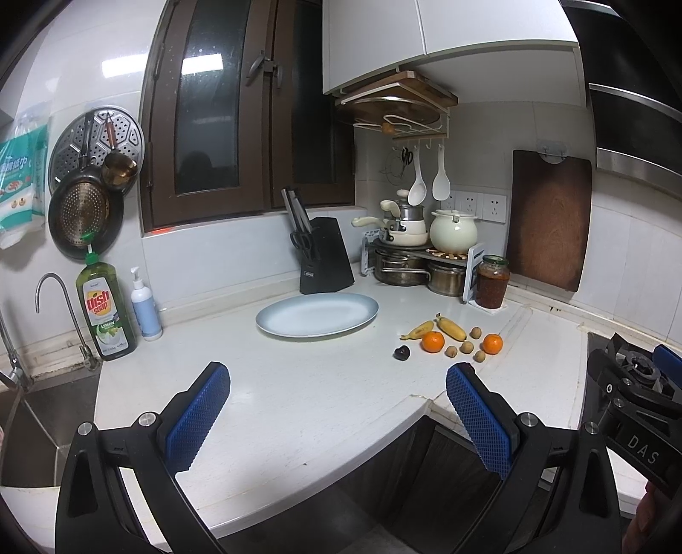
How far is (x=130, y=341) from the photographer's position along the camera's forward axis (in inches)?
18.64

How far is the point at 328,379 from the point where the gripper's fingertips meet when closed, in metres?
0.333

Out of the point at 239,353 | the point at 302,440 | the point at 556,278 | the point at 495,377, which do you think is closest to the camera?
the point at 302,440

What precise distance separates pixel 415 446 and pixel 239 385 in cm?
36.8

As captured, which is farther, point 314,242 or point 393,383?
point 314,242

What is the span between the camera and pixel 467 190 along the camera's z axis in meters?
0.776

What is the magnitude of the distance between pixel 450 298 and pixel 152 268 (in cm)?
85.8

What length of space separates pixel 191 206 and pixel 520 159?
972 millimetres

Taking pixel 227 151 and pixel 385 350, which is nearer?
pixel 385 350

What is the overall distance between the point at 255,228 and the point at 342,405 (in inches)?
21.66

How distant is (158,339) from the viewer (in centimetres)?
54.2

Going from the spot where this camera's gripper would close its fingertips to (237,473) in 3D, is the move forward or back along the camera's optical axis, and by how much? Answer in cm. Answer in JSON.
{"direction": "forward", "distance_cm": 12.1}

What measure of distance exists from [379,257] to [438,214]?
9.90 inches

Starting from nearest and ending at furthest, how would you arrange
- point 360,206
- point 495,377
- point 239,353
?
point 495,377 → point 239,353 → point 360,206

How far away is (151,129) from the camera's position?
18.73 inches

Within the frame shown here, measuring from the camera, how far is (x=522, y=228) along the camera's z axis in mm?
637

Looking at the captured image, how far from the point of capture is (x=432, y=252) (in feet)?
2.517

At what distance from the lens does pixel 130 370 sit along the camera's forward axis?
41.4 cm

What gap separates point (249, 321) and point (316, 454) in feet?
1.414

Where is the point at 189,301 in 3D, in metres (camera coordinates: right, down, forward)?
(-0.414, 0.035, 0.649)

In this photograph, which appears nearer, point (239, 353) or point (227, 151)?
point (239, 353)

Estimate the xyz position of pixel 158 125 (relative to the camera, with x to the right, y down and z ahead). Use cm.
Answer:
(-48.8, -44.7, 48.3)

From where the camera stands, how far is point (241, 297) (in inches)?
28.93

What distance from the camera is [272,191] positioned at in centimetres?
78.2

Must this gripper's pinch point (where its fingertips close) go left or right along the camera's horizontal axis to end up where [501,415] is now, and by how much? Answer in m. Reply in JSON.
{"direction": "right", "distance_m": 0.055}

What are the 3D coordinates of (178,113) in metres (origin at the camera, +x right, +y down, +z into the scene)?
(-0.442, -0.488, 0.505)

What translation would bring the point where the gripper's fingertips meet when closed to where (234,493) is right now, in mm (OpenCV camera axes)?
(-122, 207, 92)
